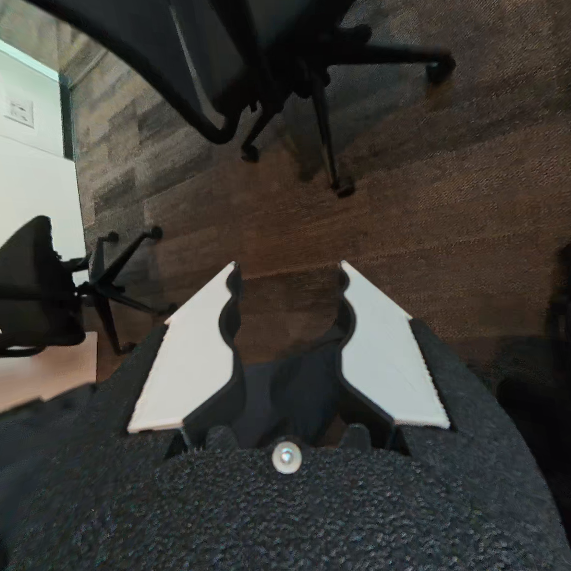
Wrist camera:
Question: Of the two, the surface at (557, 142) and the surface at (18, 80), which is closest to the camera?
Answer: the surface at (557, 142)

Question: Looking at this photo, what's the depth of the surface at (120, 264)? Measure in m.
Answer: around 1.24 m

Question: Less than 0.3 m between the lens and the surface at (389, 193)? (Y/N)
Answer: N

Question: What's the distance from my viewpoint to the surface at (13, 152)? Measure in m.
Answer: around 1.47 m

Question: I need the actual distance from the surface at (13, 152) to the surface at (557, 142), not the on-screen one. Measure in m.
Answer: around 2.34 m

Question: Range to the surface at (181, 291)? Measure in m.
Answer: around 1.22 m

